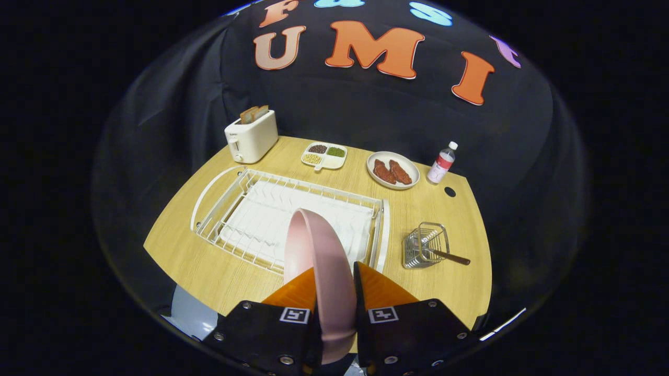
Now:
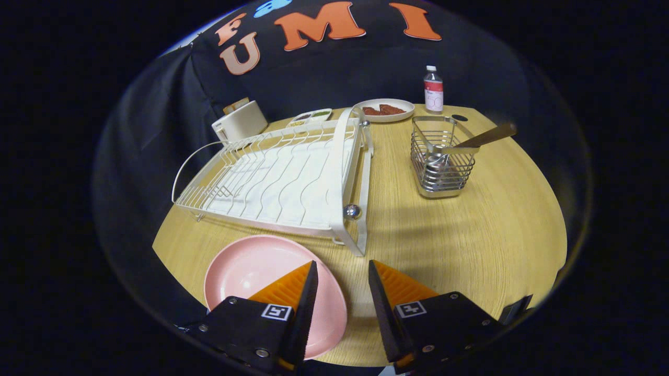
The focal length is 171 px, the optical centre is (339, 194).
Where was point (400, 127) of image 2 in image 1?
[401, 199]
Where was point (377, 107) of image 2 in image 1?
[388, 164]
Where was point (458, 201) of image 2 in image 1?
[422, 271]
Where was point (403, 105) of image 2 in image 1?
[410, 169]
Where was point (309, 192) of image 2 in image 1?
hidden
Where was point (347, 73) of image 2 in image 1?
[373, 114]
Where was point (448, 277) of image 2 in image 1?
hidden
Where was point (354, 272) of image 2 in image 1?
hidden
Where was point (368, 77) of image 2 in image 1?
[390, 125]
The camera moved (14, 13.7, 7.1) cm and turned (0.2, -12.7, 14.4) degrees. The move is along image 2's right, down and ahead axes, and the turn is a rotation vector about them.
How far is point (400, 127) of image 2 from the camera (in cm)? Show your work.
Same point in image 1: (401, 199)
Lens distortion: too large to triangulate
Estimated depth ≈ 38.1 cm
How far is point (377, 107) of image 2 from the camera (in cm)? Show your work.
Same point in image 1: (388, 164)
Lens distortion: too large to triangulate
Estimated depth ≈ 48.3 cm
